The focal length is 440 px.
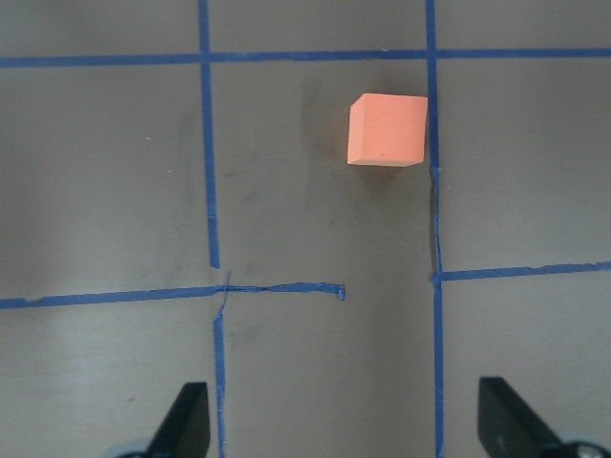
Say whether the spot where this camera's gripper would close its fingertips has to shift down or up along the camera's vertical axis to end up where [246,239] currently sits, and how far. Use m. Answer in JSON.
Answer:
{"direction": "up", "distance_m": 0.048}

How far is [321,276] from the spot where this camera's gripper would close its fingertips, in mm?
311

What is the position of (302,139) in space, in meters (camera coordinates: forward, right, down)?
(0.460, -0.005, -0.094)

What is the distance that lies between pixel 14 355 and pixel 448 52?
546mm

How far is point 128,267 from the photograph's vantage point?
0.452 meters

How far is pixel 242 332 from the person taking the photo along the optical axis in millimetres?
468

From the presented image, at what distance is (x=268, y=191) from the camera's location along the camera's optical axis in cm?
46.0

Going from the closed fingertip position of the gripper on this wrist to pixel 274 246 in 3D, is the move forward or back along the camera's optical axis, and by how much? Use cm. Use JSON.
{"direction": "forward", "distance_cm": 30.4}

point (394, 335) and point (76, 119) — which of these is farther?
point (394, 335)

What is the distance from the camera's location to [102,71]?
437mm

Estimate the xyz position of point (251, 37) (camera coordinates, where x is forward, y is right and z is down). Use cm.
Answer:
(44.8, -5.6, -19.5)

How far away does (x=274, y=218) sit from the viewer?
1.517 feet

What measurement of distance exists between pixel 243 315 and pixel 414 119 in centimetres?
26.0

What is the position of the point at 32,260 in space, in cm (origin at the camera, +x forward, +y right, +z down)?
(44.4, -27.5, 3.1)

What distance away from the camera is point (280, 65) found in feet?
1.483

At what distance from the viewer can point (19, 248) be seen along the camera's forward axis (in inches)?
17.38

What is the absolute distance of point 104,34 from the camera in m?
0.435

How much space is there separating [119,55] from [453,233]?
38.9 centimetres

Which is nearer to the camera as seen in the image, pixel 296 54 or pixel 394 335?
pixel 296 54

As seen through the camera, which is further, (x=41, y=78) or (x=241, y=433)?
(x=241, y=433)

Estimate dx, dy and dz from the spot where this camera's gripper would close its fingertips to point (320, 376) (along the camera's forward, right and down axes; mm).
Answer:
(318, 2, 100)

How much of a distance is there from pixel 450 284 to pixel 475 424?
16.4 cm

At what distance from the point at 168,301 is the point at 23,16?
1.023 ft

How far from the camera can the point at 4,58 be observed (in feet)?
1.404

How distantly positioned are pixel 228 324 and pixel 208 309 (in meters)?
0.026
